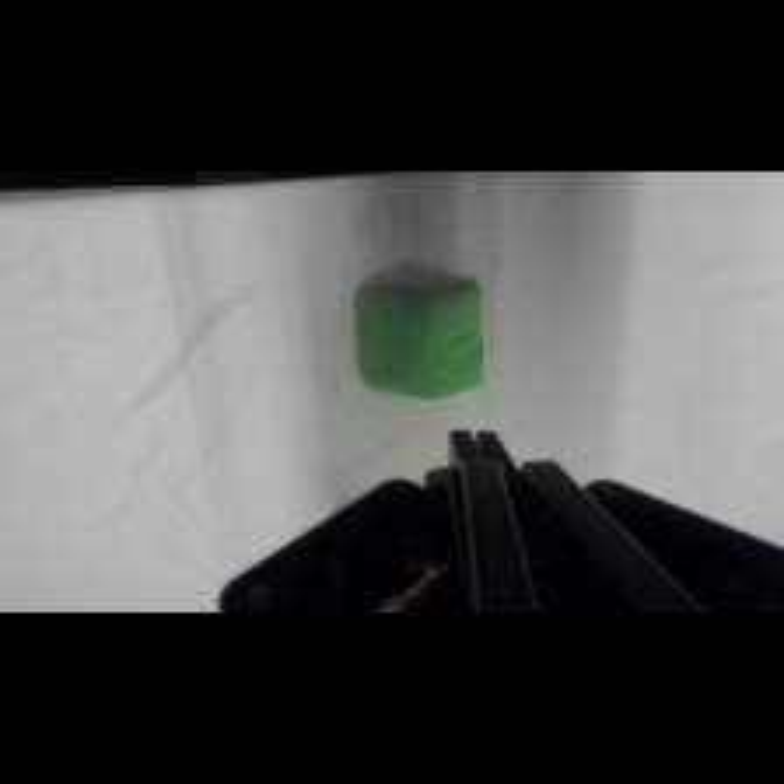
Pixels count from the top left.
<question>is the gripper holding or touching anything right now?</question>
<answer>no, it doesn't look like it's holding anything.</answer>
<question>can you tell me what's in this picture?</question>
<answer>a green block sits on a wrinkled white cloth-like surface, with a black gripper reaching in from the bottom.</answer>
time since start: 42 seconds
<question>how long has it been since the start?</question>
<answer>it's been 42 seconds.</answer>
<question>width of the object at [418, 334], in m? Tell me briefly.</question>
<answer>Somewhere near 0.099 m.</answer>
